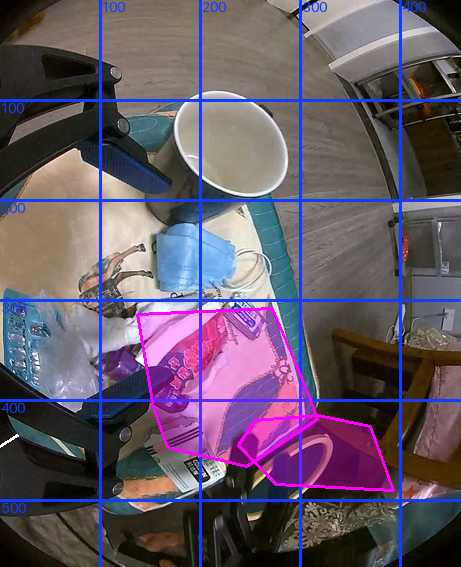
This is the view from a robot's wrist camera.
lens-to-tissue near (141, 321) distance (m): 0.178
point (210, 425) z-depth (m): 0.234
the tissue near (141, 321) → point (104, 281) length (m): 0.051
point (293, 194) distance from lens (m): 0.603
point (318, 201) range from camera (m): 0.659
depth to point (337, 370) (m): 0.760
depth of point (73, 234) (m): 0.158
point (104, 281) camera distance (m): 0.177
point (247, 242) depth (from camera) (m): 0.244
